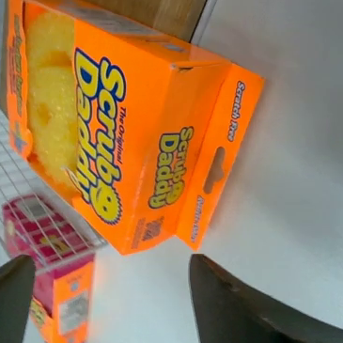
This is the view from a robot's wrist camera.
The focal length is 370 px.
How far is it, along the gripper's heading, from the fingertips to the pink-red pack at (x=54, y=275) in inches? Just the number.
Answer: 3.1
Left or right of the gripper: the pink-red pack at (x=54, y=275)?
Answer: left
